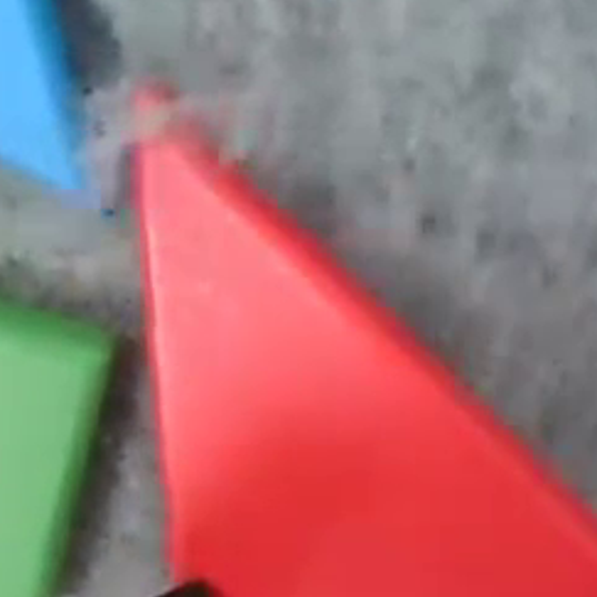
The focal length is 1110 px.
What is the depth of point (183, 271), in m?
0.106
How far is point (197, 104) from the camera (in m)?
0.106
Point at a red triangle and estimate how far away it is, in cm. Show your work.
Pixel: (396, 561)
Endpoints: (171, 518), (558, 482)
Apparent span = sqrt((558 - 171)^2 + (518 - 482)^2) = 389 px
True span: about 3.9 cm
Distance = focal length * true span / apparent span = 1110 * 3.9 / 389 = 11.1 cm
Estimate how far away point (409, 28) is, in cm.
10.4
